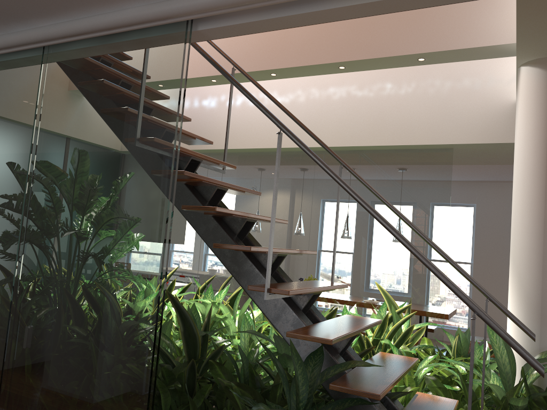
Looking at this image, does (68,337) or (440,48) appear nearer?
(68,337)

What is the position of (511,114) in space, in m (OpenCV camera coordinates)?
(1.78, -0.68, 3.54)

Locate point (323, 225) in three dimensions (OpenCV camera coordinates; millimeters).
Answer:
(451, 186, 4277)

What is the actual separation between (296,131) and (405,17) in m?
1.45

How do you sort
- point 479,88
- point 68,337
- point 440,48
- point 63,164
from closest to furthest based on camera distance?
point 68,337 < point 63,164 < point 440,48 < point 479,88

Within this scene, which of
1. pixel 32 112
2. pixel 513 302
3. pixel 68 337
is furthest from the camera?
pixel 513 302

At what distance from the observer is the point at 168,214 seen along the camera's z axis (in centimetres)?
197

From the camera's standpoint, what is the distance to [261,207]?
4588 millimetres

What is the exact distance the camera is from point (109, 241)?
209 cm

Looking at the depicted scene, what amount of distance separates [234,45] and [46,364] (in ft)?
8.90

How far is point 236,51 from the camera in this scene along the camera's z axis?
12.5ft

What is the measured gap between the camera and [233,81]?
7.06 feet

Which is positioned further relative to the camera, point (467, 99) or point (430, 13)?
point (467, 99)

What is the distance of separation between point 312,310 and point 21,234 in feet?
4.92

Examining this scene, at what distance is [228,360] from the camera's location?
2634 millimetres

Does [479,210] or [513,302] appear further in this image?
[479,210]

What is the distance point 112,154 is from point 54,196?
0.40m

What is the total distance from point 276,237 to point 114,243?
8.27 feet

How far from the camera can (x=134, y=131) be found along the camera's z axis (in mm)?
2091

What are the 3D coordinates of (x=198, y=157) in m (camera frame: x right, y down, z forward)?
(-0.43, -0.27, 2.70)

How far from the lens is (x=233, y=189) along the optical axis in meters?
2.68

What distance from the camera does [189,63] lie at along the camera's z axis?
402 cm

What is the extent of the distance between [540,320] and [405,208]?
153 centimetres
